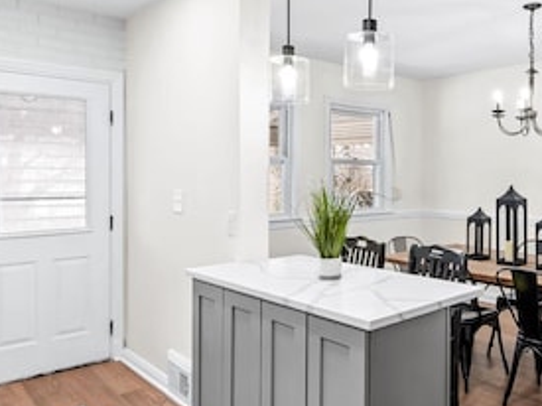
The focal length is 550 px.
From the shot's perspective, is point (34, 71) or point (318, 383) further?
point (34, 71)

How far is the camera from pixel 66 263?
14.0 ft

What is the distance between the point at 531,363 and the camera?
377cm

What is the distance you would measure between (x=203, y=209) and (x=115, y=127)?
136 centimetres

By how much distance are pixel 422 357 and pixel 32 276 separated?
305 cm

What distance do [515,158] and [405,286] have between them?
3.74 metres

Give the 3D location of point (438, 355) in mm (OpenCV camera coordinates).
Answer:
(640, 582, 2007)

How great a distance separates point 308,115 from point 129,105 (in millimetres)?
1828

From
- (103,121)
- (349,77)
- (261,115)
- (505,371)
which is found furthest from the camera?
(103,121)

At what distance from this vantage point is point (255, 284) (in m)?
2.38

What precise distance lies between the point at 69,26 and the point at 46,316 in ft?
6.55

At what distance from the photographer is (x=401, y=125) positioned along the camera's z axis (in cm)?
617

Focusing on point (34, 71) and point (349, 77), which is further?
point (34, 71)

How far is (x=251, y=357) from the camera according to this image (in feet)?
7.82

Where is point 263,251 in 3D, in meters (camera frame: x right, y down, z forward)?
(-0.01, 0.26, 3.08)

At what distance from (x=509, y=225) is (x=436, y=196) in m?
2.58

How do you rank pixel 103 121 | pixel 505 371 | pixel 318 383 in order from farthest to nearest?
pixel 103 121 → pixel 505 371 → pixel 318 383

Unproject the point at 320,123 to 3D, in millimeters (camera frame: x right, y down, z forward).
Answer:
(528, -809, 5534)

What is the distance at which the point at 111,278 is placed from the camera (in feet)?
14.4

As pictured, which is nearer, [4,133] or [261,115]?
[261,115]

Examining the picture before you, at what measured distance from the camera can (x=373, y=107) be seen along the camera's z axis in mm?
5941

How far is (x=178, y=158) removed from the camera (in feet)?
11.9

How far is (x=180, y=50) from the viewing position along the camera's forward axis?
11.8 feet
